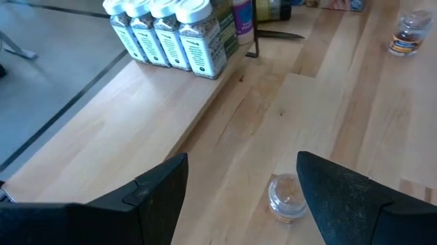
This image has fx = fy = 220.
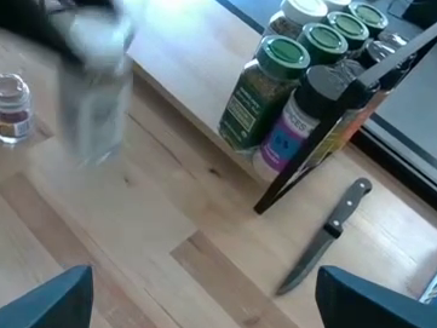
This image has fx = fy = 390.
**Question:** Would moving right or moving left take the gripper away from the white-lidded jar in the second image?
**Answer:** left

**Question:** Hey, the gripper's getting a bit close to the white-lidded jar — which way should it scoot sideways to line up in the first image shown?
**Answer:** left

